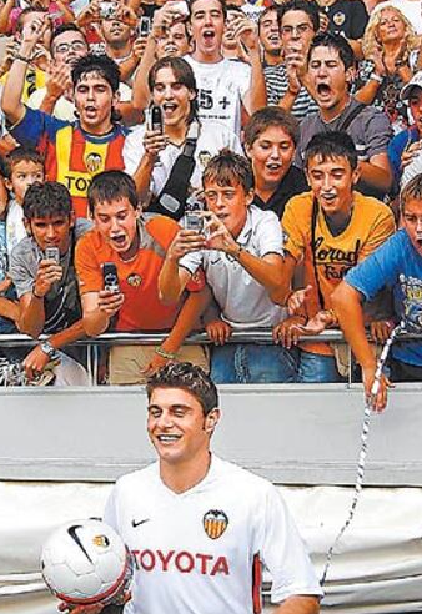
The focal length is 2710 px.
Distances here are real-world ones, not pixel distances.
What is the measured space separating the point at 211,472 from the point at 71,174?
5.33 m

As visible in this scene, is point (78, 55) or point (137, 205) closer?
point (137, 205)

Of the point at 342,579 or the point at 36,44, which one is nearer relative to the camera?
the point at 342,579

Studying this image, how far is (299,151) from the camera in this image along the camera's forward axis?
13413 mm

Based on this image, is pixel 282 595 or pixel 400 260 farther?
pixel 400 260

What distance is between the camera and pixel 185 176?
13.5 meters

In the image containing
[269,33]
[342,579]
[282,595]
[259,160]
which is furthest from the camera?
[269,33]

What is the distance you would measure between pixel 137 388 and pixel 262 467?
87 cm

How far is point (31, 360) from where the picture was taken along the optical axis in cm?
1276

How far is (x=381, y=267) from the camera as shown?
37.6 feet

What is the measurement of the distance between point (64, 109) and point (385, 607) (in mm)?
5122

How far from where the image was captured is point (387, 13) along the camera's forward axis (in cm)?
1516

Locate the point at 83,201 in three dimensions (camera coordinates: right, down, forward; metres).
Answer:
(-0.65, -0.54, 13.81)

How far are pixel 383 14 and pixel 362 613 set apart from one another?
4996mm

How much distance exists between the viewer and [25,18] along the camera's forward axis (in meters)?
17.2

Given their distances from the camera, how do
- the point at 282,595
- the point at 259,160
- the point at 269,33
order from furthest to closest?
the point at 269,33, the point at 259,160, the point at 282,595

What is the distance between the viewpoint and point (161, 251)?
12574mm

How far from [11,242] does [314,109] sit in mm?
2015

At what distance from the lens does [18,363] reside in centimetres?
1322

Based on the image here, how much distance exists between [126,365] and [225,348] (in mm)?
550

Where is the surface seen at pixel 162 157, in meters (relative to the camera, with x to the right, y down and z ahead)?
(-0.24, -0.75, 13.62)

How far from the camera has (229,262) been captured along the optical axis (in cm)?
1239

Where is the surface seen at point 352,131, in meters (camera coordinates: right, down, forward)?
(0.70, -0.87, 13.46)
